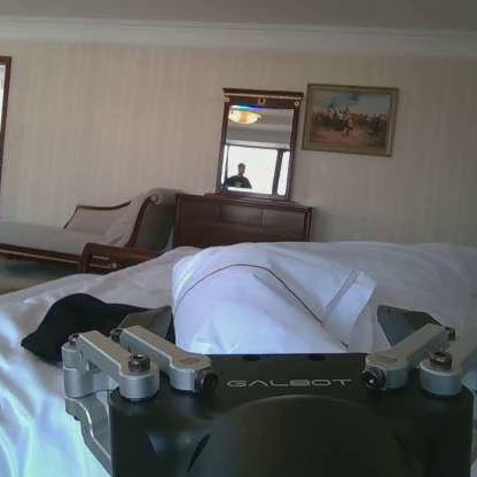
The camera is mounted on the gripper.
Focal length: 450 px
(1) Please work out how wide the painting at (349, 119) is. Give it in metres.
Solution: 0.78
